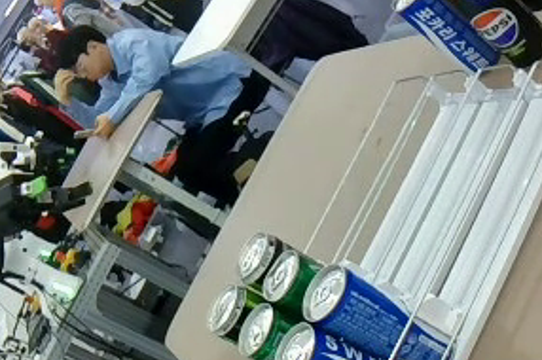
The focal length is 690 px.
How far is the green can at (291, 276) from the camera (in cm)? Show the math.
Physical size ≈ 5.3 cm
Endpoints: (278, 307), (302, 254)
Size in the image = √((302 - 278)² + (307 - 254)²) = 58 px
Distance from the camera = focal length × physical size / size in the image = 690 × 5.3 / 58 = 63.1 cm
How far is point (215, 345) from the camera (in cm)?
101.4
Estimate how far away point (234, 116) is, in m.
2.85
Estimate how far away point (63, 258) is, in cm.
280.2
